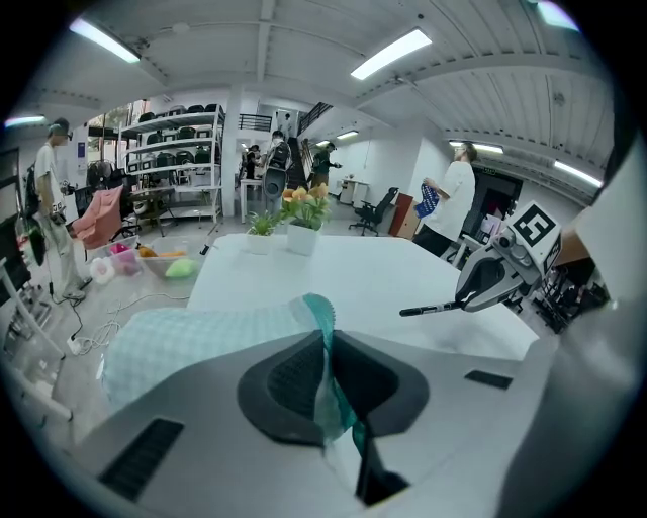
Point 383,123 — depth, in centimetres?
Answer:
280.1 centimetres.
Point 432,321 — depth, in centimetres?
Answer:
22.0 centimetres.
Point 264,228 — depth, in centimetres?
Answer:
29.2 centimetres.
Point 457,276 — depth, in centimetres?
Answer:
39.8 centimetres.
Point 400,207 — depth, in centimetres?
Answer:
313.2 centimetres.
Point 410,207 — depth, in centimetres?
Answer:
297.9 centimetres.
